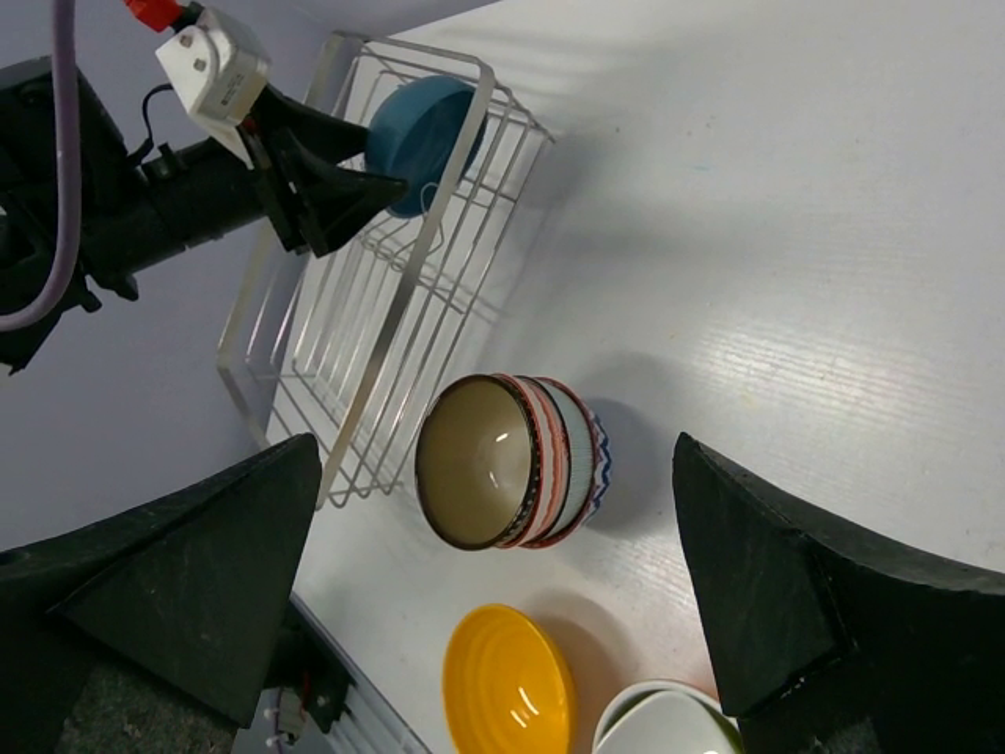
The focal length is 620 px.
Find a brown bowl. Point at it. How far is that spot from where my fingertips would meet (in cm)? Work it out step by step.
Where the fingertips would meet: at (493, 451), depth ≈ 14.9 cm
Brown bowl: at (476, 448), depth ≈ 44.3 cm
Forward = object depth − fingertip depth = 44.3 − 14.9 = 29.4 cm
Right of the fingertips ≈ -2.2 cm
Down from the fingertips ≈ 3.4 cm
Straight-line distance = √(forward² + right² + down²) = √(29.4² + (-2.2)² + 3.4²) = 29.7 cm
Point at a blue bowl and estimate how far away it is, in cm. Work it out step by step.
Pixel: (416, 124)
Opposite edges: (370, 124), (449, 157)
Size in the image = √((449 − 370)² + (157 − 124)²) = 86 px
True size ≈ 6.2 cm
Depth = focal length × true size / size in the image = 620 × 6.2 / 86 = 44.7 cm
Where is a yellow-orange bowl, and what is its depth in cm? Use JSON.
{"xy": [507, 682], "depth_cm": 46.3}
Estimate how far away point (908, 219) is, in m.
0.33
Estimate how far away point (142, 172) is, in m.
0.37
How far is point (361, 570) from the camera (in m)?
0.65
